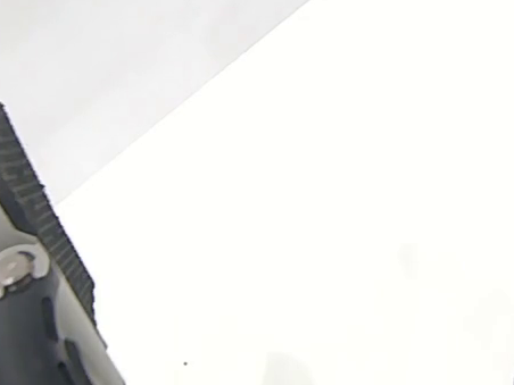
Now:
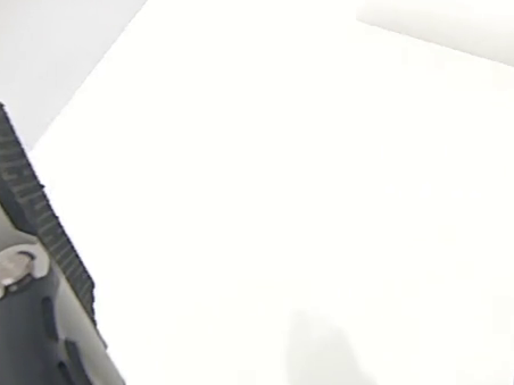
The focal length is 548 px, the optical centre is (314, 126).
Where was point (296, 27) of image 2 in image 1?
out of view
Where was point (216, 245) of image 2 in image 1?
[423, 180]
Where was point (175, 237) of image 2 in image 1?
[382, 163]
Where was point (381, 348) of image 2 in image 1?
out of view
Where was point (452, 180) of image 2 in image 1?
out of view
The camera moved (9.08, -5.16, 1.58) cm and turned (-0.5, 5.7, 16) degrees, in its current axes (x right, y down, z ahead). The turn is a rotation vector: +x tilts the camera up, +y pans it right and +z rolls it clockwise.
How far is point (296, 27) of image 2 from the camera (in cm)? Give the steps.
In image 1: out of view, so can't triangulate
Depth ≈ 37.0 cm
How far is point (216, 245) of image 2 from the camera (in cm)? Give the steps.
In image 1: (423, 180)
Lens distortion: small
Corrected for the turn = (423, 180) rotated by (0.5, -5.7, -16) degrees = (378, 150)
Shift in x = 378 - 216 = 162 px
Pixels from centre = 378 - 314 = 64 px
Depth = (focal length · move right - pixels from centre · move ahead) / shift = (548 · 9.08 - 64 · 1.58) / 162 = (4975.84 - 101.12) / 162 = 4874.72 / 162 = 30.1 cm
